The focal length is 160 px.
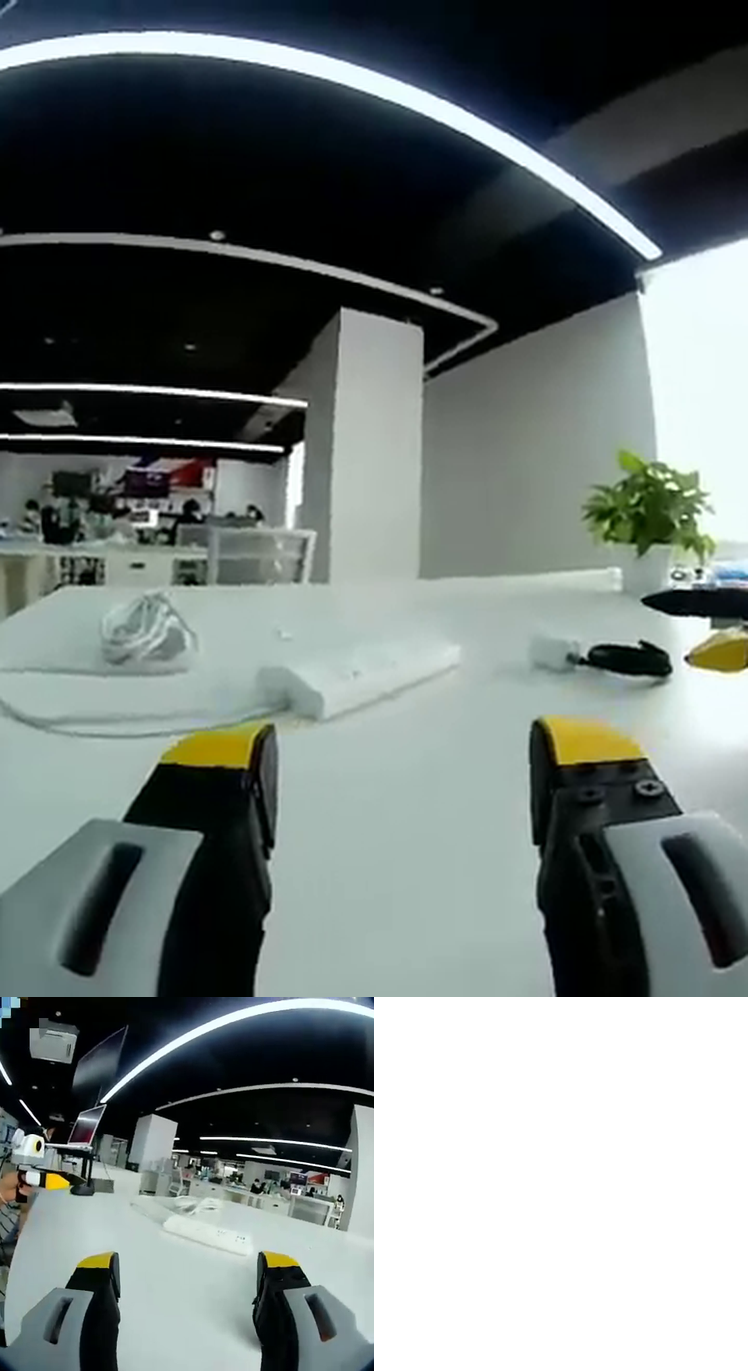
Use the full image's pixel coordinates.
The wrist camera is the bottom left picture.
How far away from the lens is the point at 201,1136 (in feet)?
17.656

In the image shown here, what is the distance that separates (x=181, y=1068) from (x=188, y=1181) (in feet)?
7.661

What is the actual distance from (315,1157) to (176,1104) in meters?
4.674

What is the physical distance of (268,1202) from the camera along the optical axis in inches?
87.95

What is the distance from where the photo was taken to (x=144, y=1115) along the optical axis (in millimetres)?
5186

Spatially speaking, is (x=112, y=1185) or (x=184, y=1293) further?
(x=112, y=1185)

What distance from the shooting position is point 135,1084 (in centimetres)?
337.0

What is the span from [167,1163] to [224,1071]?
2639 mm

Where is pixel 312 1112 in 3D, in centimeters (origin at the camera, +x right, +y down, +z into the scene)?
(261.8, -148.6, 244.1)

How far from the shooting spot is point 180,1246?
0.342 metres

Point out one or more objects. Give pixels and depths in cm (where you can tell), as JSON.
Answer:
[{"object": "power strip", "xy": [207, 1233], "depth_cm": 35.0}, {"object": "stand", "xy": [87, 1170]}]

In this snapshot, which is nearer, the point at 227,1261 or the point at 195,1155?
the point at 227,1261

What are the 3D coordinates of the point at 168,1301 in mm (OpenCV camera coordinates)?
(-23, 140, 159)

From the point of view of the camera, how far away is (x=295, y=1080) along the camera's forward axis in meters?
1.828

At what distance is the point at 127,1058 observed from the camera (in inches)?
89.22

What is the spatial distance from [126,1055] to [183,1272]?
332.9 centimetres

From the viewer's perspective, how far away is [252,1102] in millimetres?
3101

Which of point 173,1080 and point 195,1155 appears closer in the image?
point 173,1080
